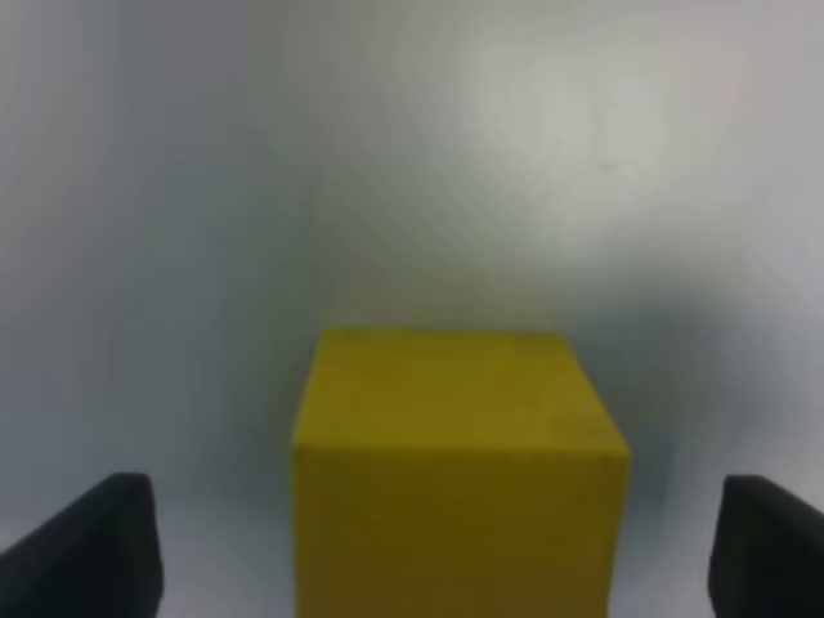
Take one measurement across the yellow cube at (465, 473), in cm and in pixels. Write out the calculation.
True size ≈ 4.1 cm
Edge pixels: (292, 473), (627, 473)
Apparent size = 627 - 292 = 335 px
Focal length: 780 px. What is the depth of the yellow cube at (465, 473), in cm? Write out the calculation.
Depth = focal length · true size / apparent size = 780 · 4.1 / 335 = 9.5 cm
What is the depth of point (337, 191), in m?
0.118
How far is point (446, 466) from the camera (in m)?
0.096
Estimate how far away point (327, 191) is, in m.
0.118
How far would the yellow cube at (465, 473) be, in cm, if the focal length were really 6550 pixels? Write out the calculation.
Depth = focal length · true size / apparent size = 6550 · 4.1 / 335 = 80.2 cm
